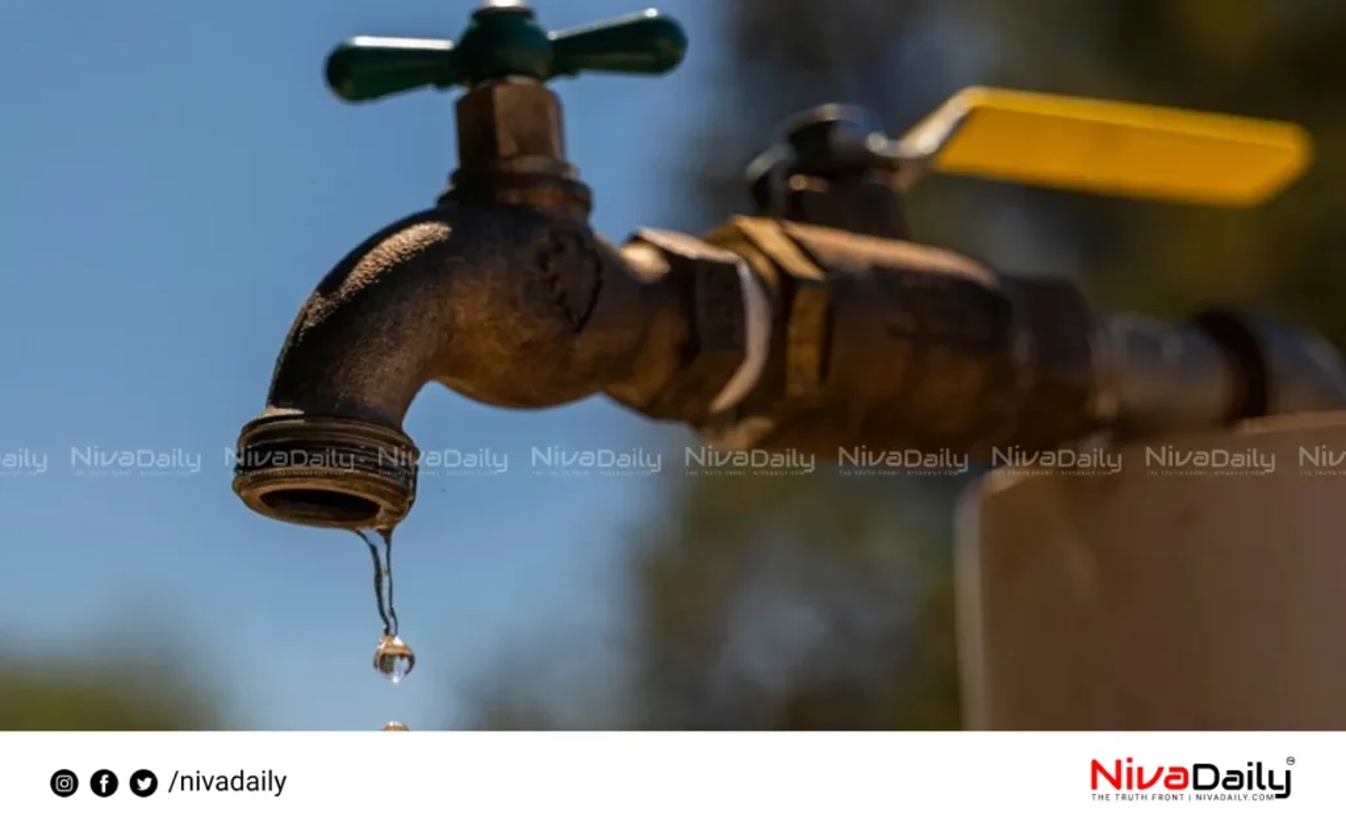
**Could you figure out which of the spot at pixel 371,519 and the spot at pixel 1246,615 is farther away?**
The spot at pixel 1246,615.

**Could you figure out which of the spot at pixel 1120,498 and the faucet spout seen at 427,331 is farther away?**
The spot at pixel 1120,498.

**depth from camera for the hexagonal nut seen at 706,321**
0.436 m.

**I'd like the distance from the camera to the spot at pixel 366,62.**
0.429 m.

